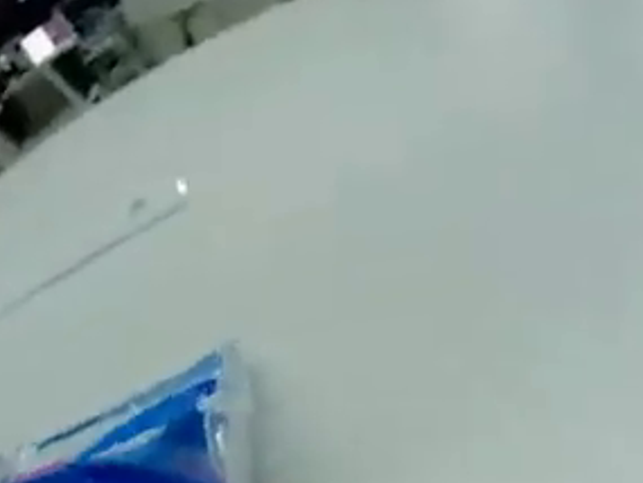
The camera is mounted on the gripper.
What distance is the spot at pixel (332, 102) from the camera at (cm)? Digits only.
34
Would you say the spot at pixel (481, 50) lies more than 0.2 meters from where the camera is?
yes
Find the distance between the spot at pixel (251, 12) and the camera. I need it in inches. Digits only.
107
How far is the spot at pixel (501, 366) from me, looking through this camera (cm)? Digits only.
14
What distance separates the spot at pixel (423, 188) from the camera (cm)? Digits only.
23
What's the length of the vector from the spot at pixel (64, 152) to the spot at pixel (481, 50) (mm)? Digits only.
594
